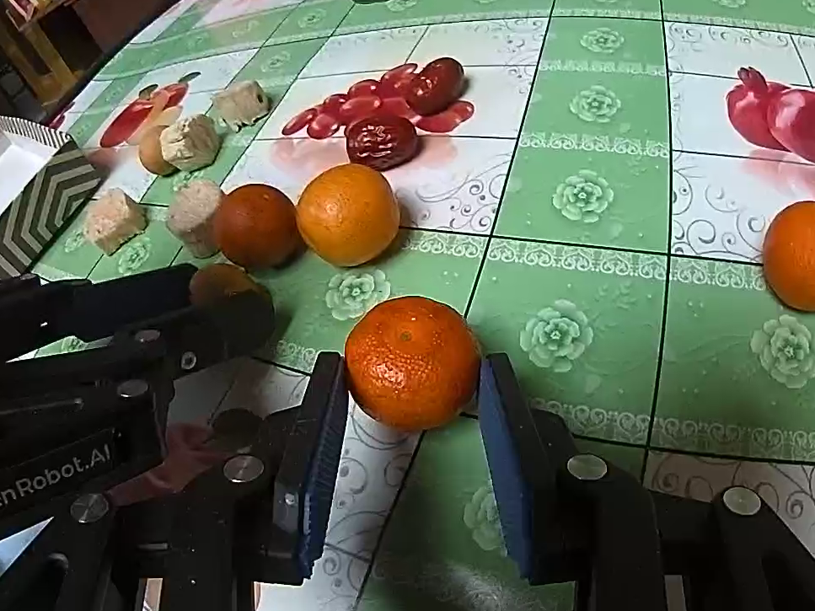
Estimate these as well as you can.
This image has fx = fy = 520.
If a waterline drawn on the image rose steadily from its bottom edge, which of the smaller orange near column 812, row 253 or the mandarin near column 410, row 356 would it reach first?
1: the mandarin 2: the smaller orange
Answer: 1
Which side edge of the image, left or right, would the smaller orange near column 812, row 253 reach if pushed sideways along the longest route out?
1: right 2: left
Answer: 2
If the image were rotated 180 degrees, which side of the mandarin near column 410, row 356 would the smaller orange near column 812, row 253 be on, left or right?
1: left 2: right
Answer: 1
